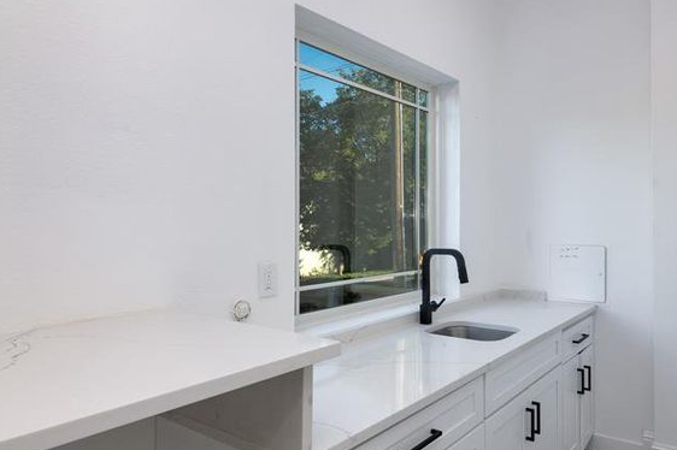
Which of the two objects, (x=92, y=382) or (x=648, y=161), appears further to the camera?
(x=648, y=161)

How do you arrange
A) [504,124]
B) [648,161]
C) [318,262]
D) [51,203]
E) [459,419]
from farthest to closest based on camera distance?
[504,124]
[648,161]
[318,262]
[459,419]
[51,203]

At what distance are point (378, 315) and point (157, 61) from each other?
4.43ft

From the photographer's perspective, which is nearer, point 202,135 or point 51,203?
point 51,203

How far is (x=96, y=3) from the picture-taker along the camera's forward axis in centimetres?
127

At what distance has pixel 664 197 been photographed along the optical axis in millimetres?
2302

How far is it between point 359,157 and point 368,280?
1.93ft

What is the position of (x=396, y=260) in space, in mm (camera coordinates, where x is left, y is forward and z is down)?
(-321, 2500, 187)

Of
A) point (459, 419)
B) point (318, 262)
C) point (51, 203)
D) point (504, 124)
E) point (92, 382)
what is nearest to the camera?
point (92, 382)

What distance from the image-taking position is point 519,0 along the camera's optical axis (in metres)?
2.97

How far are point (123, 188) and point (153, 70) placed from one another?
0.33 metres

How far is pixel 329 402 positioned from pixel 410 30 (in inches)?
68.9

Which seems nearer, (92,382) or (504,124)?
(92,382)

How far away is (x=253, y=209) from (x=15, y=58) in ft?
2.23

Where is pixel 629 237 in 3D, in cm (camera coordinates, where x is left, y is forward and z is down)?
(-166, 251, 7)

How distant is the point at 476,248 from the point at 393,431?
178cm

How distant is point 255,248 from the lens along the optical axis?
5.22ft

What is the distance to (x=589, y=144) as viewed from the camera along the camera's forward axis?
267 cm

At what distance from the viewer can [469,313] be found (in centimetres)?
253

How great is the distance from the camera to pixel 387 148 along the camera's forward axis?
2447mm

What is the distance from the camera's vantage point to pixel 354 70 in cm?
222

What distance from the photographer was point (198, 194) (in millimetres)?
1458

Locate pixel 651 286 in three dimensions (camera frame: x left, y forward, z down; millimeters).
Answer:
(-1739, 2426, 345)
